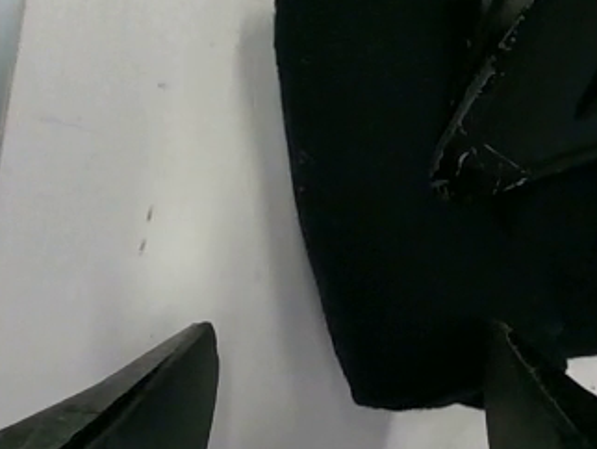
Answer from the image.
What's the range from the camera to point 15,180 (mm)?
167

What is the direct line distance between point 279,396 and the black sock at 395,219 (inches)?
2.3

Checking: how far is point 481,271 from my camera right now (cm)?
15.8

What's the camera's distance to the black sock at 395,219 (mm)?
154

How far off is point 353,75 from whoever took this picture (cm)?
14.8

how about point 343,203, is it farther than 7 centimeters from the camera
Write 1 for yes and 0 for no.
1

